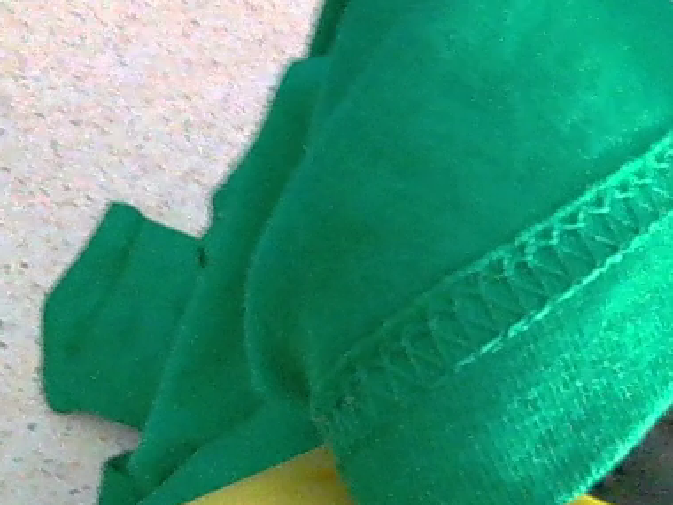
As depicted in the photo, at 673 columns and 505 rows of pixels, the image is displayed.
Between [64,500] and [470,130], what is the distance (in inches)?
10.74

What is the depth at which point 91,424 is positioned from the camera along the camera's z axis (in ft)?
0.976

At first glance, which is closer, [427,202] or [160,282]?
[427,202]

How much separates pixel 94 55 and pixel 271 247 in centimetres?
38.1

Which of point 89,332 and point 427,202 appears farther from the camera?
point 89,332

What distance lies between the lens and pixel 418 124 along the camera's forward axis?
0.200 feet

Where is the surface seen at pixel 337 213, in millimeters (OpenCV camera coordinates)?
(0, -4, 65)

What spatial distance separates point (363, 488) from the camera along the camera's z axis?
6.1cm

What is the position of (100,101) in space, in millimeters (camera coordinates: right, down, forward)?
(-131, -84, 391)

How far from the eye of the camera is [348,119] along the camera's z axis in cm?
6.5

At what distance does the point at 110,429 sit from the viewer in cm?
29.7

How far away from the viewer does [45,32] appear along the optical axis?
1.362ft

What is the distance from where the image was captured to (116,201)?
1.173 feet

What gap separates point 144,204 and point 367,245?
31.3 cm

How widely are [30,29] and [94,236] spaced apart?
0.177m

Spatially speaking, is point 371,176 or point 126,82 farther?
point 126,82

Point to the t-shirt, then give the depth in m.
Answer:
(509, 174), 0.058 m

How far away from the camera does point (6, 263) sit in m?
0.332
